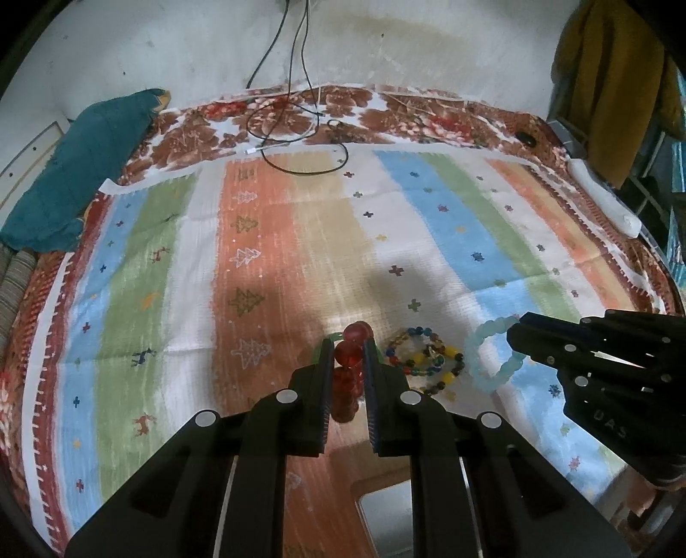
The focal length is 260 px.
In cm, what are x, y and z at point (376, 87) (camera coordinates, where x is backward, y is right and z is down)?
(-69.9, 9.6, -65.0)

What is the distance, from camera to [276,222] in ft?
1.22

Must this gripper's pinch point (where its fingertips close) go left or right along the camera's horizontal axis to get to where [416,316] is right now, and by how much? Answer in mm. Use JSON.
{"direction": "right", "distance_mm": 81}

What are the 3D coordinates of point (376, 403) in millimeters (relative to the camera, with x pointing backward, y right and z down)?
(-73, 9, 36)

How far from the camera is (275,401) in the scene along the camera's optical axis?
0.07m

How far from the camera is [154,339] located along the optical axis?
24.3 cm

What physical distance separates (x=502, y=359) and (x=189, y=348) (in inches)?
14.12

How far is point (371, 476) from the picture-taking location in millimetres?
193

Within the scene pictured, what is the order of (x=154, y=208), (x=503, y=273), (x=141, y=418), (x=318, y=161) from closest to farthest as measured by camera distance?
(x=141, y=418)
(x=503, y=273)
(x=154, y=208)
(x=318, y=161)

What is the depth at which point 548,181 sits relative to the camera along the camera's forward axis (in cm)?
62.5

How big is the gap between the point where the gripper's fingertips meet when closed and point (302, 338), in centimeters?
15.0

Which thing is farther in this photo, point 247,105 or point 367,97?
point 367,97

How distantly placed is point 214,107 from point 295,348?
30.41 inches

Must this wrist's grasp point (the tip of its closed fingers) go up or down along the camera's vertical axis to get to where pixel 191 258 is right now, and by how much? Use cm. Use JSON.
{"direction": "up", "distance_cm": 6.9}

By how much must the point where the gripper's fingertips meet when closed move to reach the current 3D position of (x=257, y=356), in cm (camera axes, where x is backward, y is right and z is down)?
(-12.1, -9.1, 4.0)

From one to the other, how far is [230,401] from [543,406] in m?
0.35

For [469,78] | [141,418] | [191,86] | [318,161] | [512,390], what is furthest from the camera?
[469,78]

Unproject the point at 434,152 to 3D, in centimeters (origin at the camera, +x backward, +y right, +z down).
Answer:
(-58.2, 22.1, -33.1)

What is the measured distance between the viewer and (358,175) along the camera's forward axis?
18.31 inches

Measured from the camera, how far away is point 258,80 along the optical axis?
61.7 cm

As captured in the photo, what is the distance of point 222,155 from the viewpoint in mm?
490

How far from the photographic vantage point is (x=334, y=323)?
11.19 inches

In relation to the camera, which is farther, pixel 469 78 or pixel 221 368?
pixel 469 78

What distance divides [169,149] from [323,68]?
20.90 inches

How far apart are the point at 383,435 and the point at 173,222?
1.444ft

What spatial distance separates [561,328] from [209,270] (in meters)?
0.36

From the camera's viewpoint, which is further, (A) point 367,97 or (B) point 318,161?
(A) point 367,97
